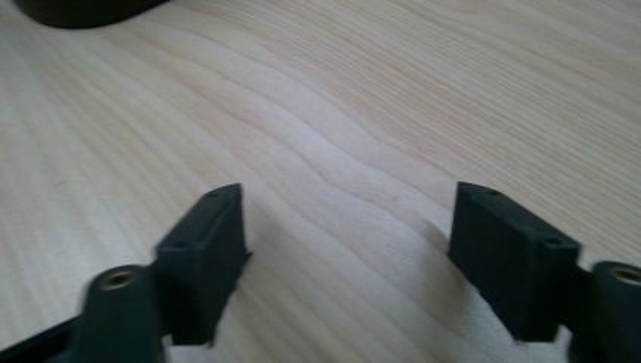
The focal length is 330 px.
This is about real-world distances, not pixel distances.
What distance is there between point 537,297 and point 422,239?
0.045 m

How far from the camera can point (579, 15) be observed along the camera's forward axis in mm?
167

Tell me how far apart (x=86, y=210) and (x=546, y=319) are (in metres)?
0.135

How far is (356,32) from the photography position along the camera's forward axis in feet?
0.526

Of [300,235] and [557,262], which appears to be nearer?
[557,262]

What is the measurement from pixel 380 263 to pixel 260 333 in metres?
0.041

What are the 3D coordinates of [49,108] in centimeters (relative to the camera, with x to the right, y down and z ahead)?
(-11.3, -3.1, 13.6)

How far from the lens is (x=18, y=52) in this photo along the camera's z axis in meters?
0.154

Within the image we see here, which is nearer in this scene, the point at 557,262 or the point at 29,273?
the point at 557,262

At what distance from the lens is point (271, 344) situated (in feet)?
0.300

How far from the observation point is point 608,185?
0.383 ft

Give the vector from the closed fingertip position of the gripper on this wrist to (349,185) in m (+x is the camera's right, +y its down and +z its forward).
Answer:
(0.002, -0.005, 0.005)

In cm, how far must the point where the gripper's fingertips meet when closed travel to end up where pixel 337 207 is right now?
0.4

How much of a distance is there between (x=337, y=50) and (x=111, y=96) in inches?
4.00

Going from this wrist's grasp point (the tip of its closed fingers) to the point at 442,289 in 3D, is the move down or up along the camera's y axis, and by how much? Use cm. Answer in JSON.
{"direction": "down", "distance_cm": 2.6}

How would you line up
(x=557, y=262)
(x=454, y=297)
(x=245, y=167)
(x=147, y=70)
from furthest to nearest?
(x=147, y=70)
(x=245, y=167)
(x=454, y=297)
(x=557, y=262)

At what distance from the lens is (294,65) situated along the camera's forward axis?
14.9 cm

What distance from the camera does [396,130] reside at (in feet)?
0.425

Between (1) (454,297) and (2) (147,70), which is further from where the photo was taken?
(2) (147,70)

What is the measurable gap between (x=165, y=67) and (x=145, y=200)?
0.068 meters

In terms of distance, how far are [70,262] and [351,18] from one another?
0.515ft

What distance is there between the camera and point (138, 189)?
0.382ft

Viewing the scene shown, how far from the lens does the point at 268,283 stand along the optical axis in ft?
0.328

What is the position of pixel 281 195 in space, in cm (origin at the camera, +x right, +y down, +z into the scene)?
(-1.3, 0.5, 11.5)

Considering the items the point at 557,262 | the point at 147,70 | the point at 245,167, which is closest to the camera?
the point at 557,262

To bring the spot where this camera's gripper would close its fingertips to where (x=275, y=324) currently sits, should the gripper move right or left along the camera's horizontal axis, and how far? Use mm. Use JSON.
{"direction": "left", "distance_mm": 21}

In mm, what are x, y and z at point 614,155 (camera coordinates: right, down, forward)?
(111, -10, 123)
